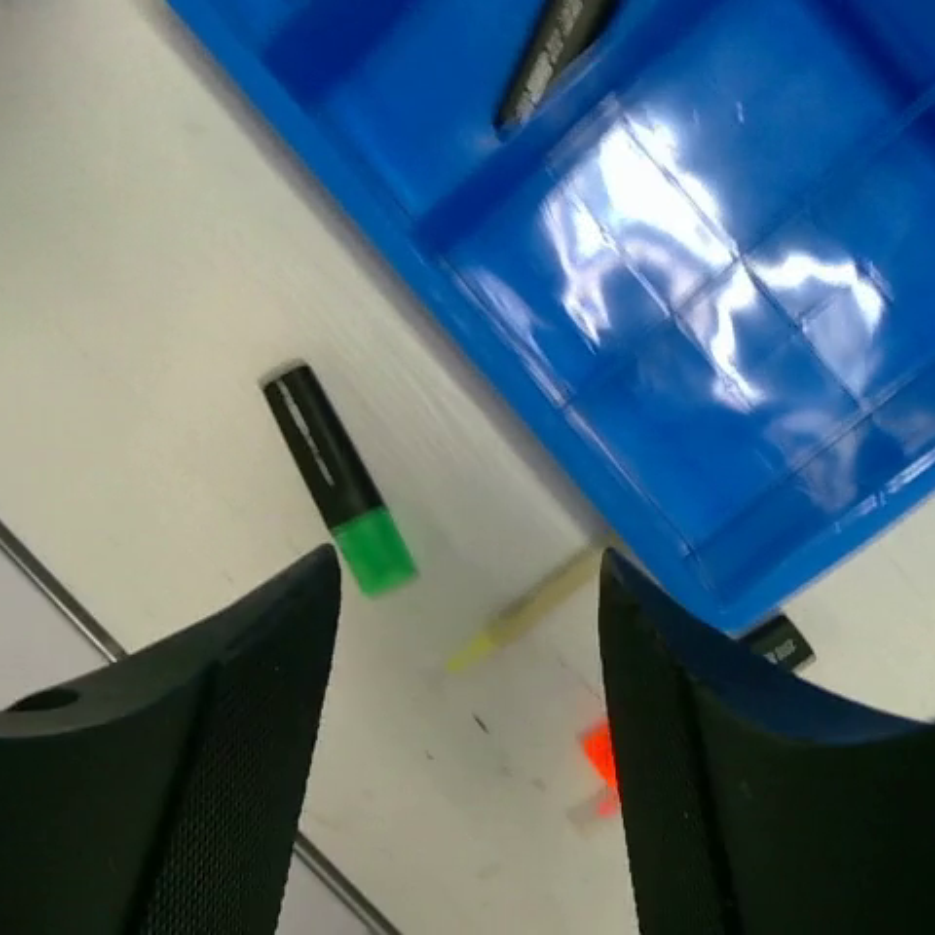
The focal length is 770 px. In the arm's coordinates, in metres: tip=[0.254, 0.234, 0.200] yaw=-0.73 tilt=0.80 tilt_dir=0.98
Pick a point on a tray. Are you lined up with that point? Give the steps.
Tray: at (791, 252)
Going straight down, the gripper lands at: (547, 477)
Error right in the picture ≈ 0.097 m
Error up in the picture ≈ 0.092 m
Picture right, in the arm's axes = (cos(yaw), sin(yaw)) = (cos(-0.73), sin(-0.73)) = (0.745, -0.667)
Picture up, in the arm's axes = (-sin(yaw), cos(yaw)) = (0.667, 0.745)
Move = error right × picture right + error up × picture up = 0.097 × (0.745, -0.667) + 0.092 × (0.667, 0.745) = (0.134, 0.004) m
Target = tip + move = (0.254, 0.234) + (0.134, 0.004) = (0.388, 0.238) m
Distance to move = √(0.134² + 0.004²) = 0.134 m
Lined up (within 0.02 m)? 0.134 ≥ 0.02, so no
